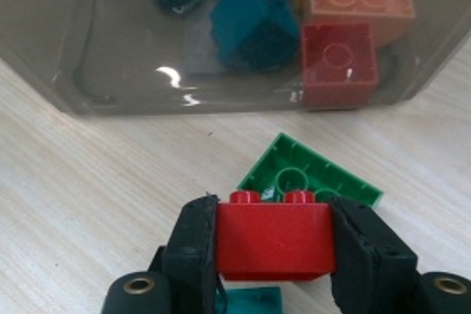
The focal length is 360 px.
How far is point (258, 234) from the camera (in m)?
0.093
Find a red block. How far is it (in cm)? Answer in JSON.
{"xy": [274, 235], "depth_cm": 9.3}
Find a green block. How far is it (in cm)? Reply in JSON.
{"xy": [290, 168], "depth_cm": 14.5}
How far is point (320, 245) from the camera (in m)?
0.093
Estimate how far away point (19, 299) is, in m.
0.155
